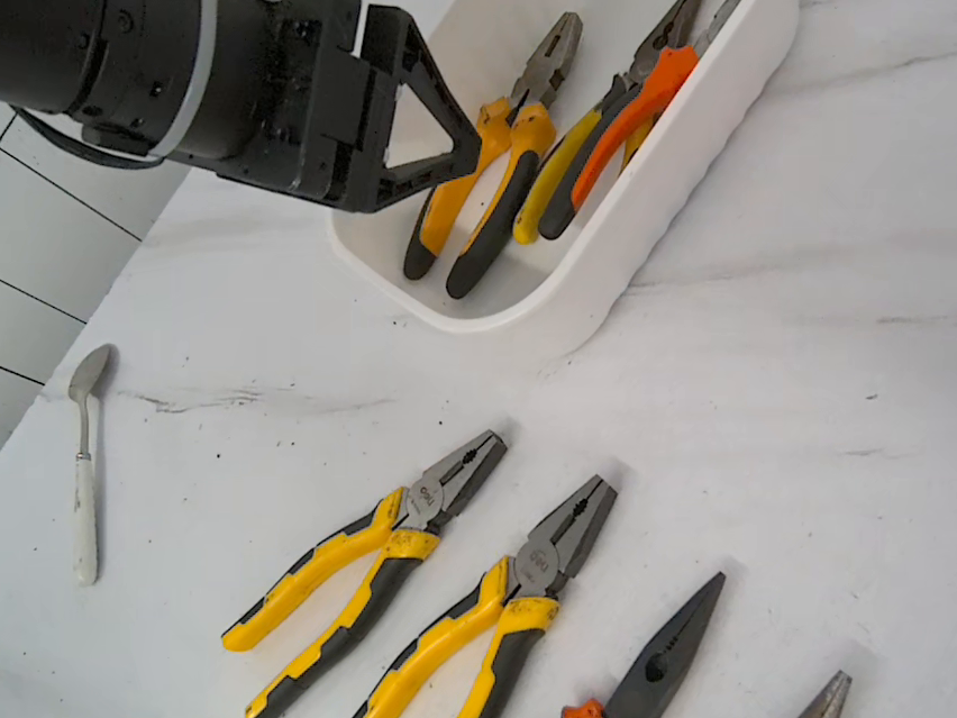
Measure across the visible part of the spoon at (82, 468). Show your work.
True size ≈ 15.8 cm
Opposite edges: (75, 571), (92, 349)
Size in the image = sqrt((92 - 75)^2 + (571 - 349)^2) = 223 px
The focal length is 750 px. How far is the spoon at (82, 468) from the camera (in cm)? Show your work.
Distance = focal length * true size / size in the image = 750 * 15.8 / 223 = 53.1 cm
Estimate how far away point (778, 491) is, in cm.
30.0
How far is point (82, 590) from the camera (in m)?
0.482
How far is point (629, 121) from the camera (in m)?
0.363
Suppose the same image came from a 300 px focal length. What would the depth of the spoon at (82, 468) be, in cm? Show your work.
Distance = focal length * true size / size in the image = 300 * 15.8 / 223 = 21.3 cm
